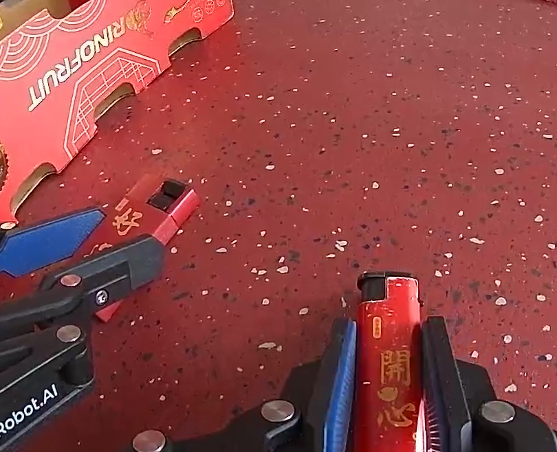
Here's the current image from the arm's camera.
> Let me know the depth of point (223,413). Use mm. Number only.
124
> Estimate, in the real 3D scene, the distance from point (367,30) to point (223,413). Use mm. Number only.
253
> What's the camera depth reading for point (352,202), in mm? Number only.
167
